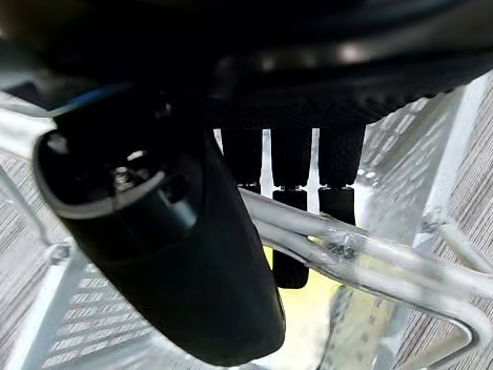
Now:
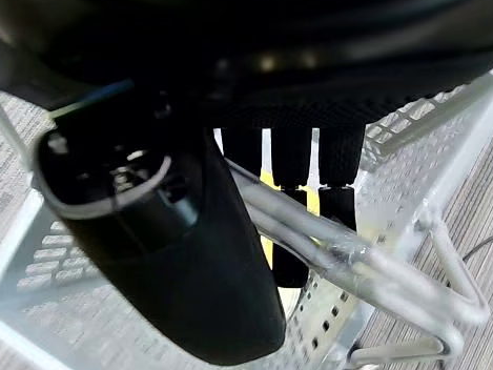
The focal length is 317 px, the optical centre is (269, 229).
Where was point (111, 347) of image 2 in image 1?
hidden
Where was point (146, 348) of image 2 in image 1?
hidden
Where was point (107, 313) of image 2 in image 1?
hidden
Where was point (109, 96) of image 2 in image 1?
on the gripper
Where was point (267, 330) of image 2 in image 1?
on the gripper
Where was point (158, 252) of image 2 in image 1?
on the gripper
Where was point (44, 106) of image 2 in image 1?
on the gripper
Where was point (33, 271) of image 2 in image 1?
hidden
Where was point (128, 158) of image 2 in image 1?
on the gripper
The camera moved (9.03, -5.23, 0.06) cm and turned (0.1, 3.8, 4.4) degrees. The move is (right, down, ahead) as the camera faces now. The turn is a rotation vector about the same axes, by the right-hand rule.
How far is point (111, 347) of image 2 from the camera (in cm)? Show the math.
Same point in image 1: hidden, so can't triangulate
Depth by eye ~ 26.7 cm
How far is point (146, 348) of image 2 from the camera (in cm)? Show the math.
Same point in image 1: hidden, so can't triangulate
Depth by eye ~ 28.0 cm
